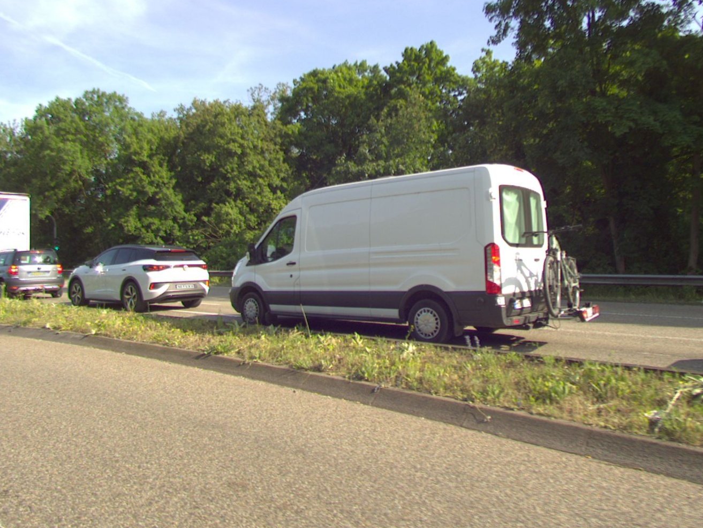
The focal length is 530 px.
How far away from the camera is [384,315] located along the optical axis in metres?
7.77

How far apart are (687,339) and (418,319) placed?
12.7ft

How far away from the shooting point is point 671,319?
417 inches

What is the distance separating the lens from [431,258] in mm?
7211

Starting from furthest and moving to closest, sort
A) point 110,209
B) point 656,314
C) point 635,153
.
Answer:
point 110,209 → point 635,153 → point 656,314

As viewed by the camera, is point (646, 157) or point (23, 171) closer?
point (646, 157)

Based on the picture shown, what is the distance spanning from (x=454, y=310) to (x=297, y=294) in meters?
2.85

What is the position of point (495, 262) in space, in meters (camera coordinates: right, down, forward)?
(1.82, -0.02, 6.73)

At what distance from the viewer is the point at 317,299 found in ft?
28.0

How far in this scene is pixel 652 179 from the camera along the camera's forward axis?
18619 mm

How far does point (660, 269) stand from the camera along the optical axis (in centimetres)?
2047

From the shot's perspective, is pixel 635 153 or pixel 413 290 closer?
pixel 413 290

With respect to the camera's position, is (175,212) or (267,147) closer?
(175,212)

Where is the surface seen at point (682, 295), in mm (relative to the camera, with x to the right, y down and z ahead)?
(9299, 851, 14860)

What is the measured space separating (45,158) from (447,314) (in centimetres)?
4354

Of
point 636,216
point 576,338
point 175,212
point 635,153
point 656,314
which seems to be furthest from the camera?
point 175,212

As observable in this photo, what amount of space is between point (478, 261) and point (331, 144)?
1692 inches

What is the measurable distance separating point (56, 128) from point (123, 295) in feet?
125

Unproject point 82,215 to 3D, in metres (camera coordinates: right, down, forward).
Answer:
(-25.44, -4.49, 50.90)

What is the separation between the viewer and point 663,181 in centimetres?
1896

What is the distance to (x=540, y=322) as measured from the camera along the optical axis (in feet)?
23.3

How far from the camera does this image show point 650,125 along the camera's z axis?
15918mm

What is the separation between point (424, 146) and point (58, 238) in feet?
119
